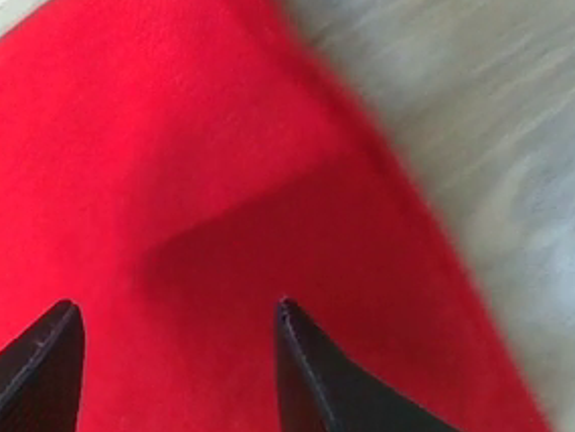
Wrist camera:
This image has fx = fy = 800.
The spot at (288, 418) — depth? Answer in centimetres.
12.8 cm
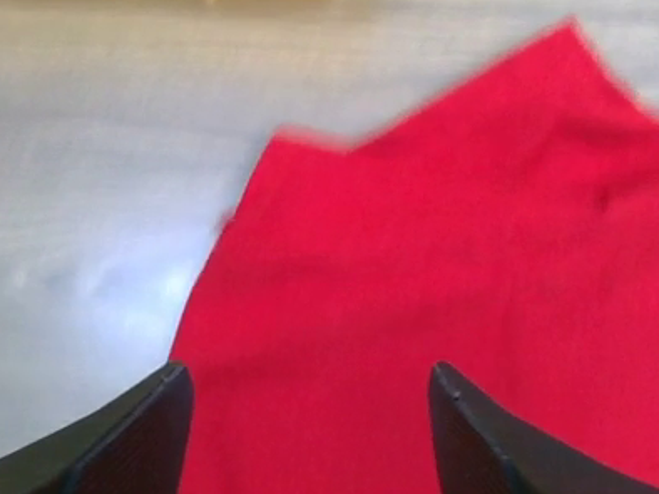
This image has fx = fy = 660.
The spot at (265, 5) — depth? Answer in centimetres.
26.7 cm
